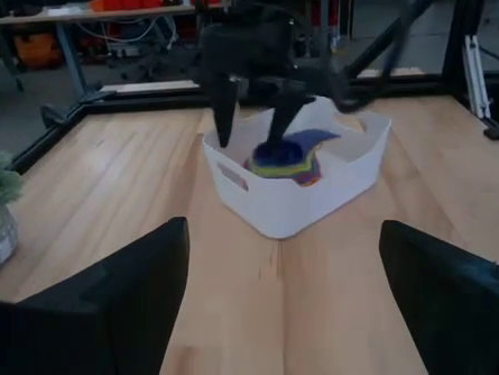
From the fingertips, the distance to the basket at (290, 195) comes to 24.7 cm.
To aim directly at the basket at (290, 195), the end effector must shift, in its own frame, down.
